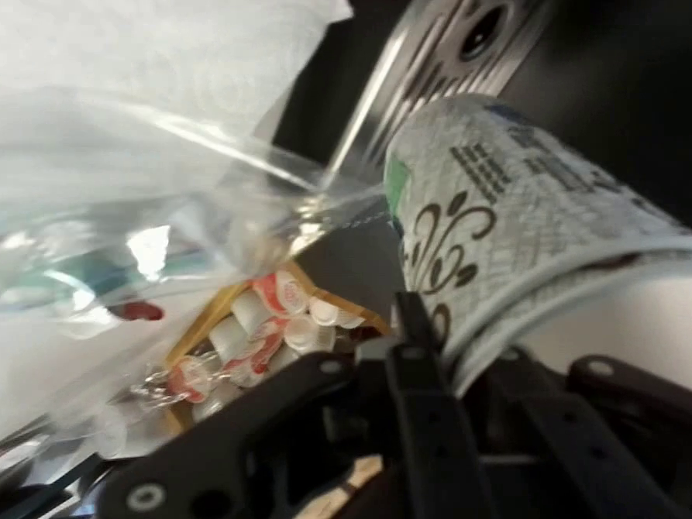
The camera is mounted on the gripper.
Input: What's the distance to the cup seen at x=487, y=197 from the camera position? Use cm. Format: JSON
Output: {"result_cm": 15.1}
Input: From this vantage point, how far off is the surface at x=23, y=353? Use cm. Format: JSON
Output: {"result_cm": 28.3}
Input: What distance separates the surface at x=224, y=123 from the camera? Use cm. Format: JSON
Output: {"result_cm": 22.7}
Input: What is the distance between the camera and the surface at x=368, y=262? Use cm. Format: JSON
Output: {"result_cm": 43.4}
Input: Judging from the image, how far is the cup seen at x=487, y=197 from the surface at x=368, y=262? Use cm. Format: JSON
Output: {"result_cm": 28.4}
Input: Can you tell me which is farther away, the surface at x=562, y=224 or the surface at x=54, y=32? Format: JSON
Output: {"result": "surface at x=54, y=32"}
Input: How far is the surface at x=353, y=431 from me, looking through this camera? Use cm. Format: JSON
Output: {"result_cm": 12.2}
